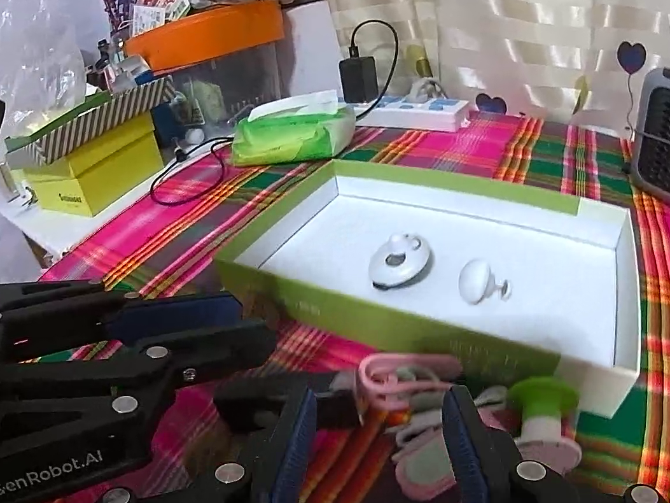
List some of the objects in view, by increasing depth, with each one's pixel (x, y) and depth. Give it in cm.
- green and white suction cup: [541, 403], 14.7 cm
- white and green box: [571, 312], 21.1 cm
- white round plastic device: [402, 260], 23.0 cm
- yellow box: [85, 181], 39.0 cm
- green tissue pack: [315, 126], 40.4 cm
- plastic bin with orange lid: [217, 32], 44.1 cm
- white power strip: [436, 114], 44.7 cm
- black power adapter: [358, 75], 47.7 cm

